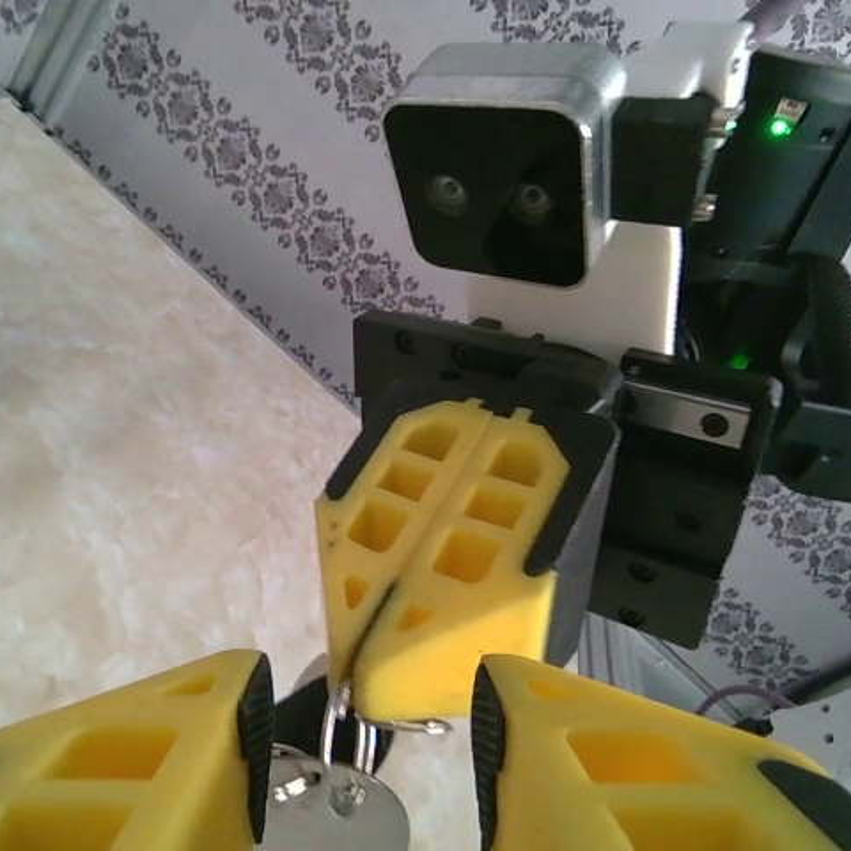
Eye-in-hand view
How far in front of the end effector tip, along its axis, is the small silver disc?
1.1 cm
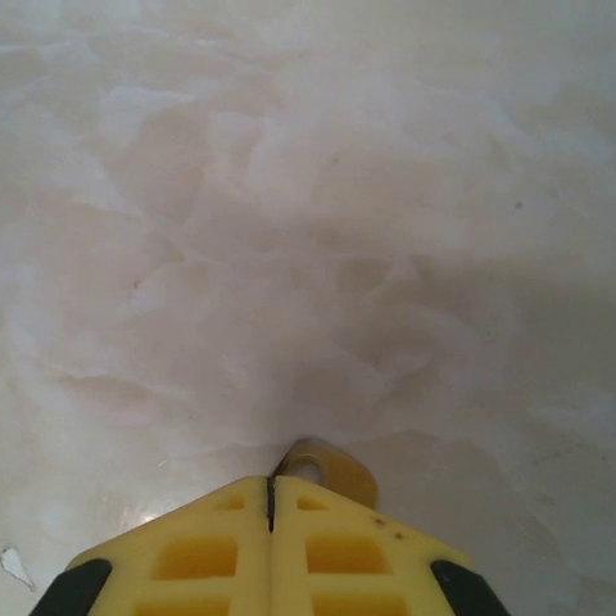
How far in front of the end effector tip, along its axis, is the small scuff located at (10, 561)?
1.0 cm
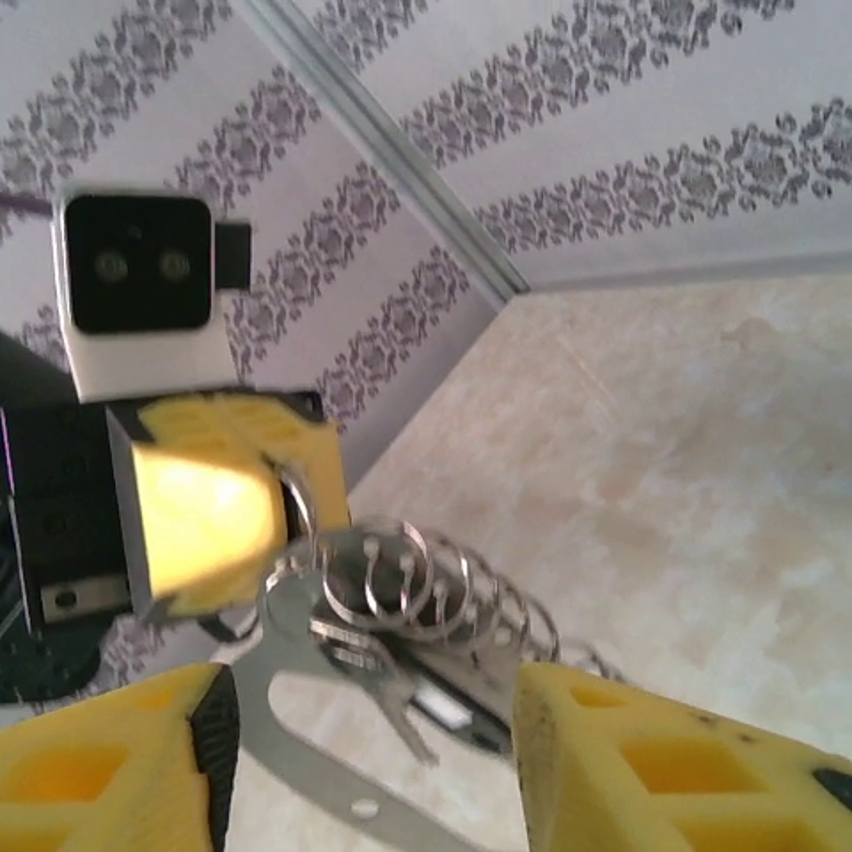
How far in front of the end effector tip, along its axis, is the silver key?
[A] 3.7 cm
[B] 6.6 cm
A
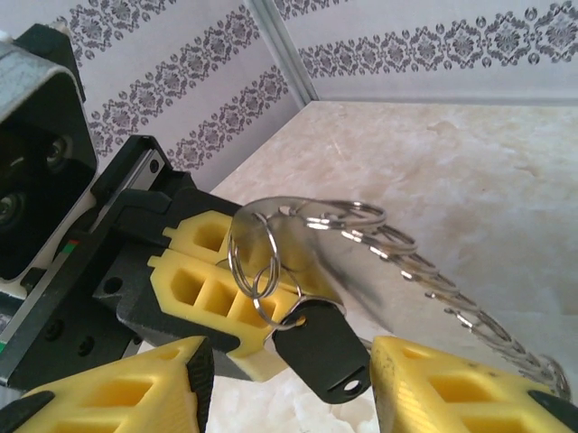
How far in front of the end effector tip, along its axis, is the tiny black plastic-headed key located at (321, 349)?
1.2 cm
